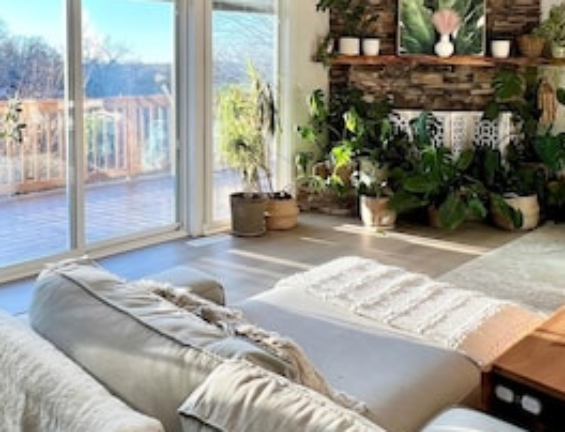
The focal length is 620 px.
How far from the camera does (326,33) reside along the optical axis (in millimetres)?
5510

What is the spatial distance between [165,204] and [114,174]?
21.0 inches

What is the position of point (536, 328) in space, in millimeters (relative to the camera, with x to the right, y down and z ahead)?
(860, 364, 2136)

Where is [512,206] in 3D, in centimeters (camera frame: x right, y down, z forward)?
(197, -11, 525)

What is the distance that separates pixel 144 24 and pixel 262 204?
1.66m

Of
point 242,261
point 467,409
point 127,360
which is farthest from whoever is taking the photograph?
point 242,261

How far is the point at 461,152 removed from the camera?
216 inches

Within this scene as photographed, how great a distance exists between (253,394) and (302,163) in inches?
175

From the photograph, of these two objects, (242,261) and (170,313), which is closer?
(170,313)

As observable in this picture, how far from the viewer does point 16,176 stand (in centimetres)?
402

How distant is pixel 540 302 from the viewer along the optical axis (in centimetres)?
366

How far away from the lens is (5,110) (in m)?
3.79

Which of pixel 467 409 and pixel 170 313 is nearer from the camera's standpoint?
pixel 170 313

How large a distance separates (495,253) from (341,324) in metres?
2.67

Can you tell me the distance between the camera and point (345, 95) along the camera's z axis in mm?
5617

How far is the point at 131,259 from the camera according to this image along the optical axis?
441 cm

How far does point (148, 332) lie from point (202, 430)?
396 mm

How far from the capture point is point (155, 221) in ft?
15.9

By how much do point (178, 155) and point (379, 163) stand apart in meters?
1.72

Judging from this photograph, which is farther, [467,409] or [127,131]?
[127,131]

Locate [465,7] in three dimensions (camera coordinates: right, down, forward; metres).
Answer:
(1.75, -1.99, 5.55)

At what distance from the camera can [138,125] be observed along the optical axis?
4.55 metres

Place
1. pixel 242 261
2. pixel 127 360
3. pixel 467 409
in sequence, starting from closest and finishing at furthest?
1. pixel 127 360
2. pixel 467 409
3. pixel 242 261
